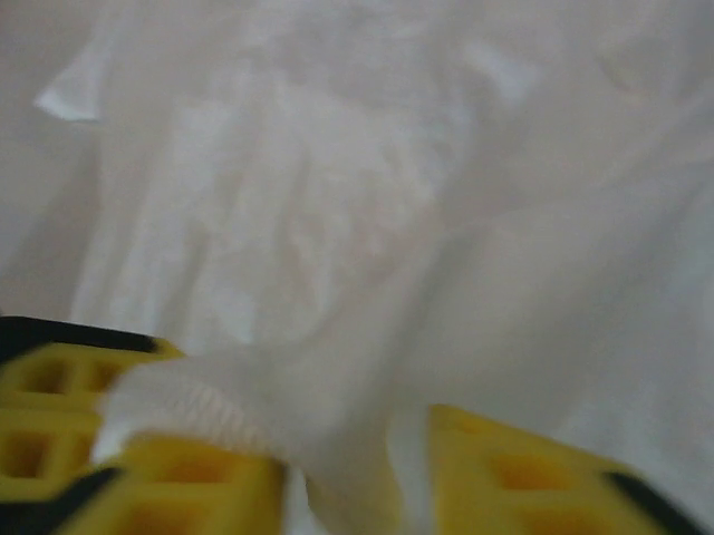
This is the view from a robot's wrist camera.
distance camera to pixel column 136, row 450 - 2.8 in
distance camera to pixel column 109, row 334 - 4.7 in
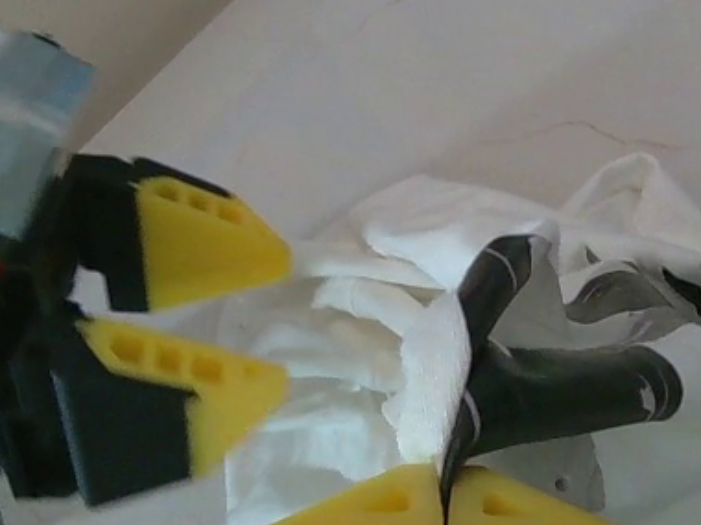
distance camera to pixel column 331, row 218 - 18.4 in
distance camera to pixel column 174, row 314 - 19.4 in
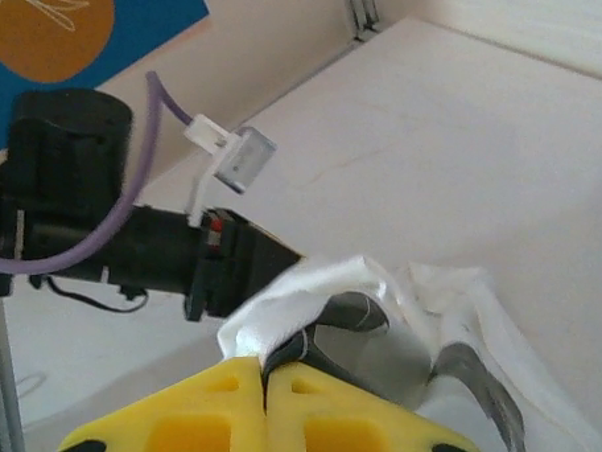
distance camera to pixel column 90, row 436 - 2.5 in
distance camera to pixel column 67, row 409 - 19.6 in
